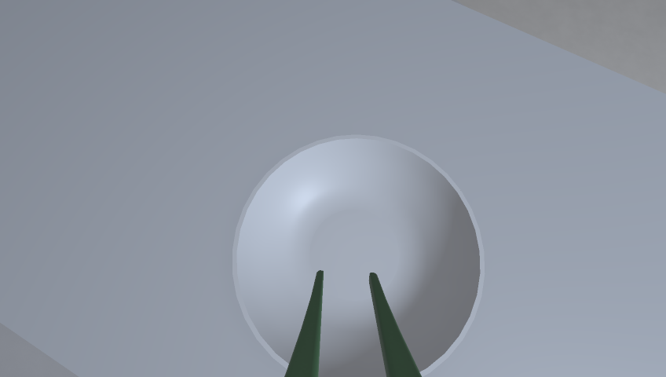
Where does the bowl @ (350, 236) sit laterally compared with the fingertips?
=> 0.007 m right.
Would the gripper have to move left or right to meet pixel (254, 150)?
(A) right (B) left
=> (B)
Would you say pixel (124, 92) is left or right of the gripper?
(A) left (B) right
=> (A)
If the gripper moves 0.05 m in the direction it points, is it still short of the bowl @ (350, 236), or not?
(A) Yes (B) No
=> (A)
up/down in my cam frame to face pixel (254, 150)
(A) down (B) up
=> (B)
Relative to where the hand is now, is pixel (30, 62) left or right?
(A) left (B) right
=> (A)
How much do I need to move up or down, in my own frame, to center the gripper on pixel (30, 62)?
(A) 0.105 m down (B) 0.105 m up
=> (B)
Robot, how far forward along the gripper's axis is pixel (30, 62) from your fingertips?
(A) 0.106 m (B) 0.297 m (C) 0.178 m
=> (C)
